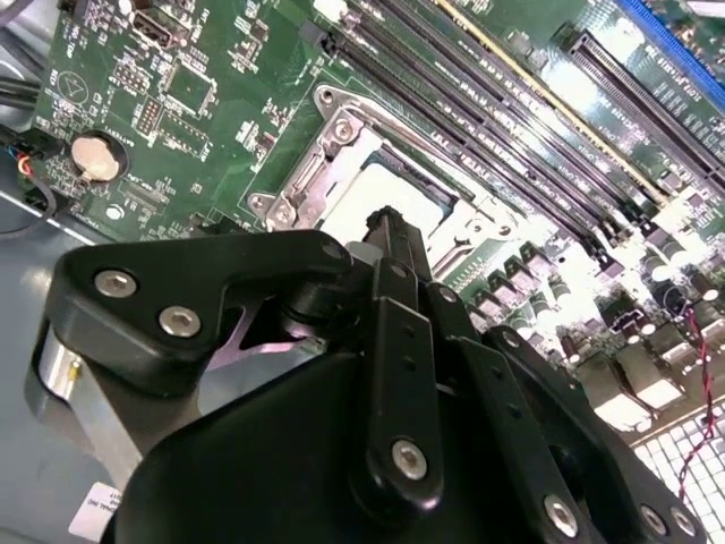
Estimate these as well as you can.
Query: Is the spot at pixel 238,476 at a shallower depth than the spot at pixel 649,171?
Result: yes
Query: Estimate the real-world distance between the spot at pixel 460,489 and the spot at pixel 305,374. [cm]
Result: 3.3
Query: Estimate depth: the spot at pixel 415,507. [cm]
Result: 6.0
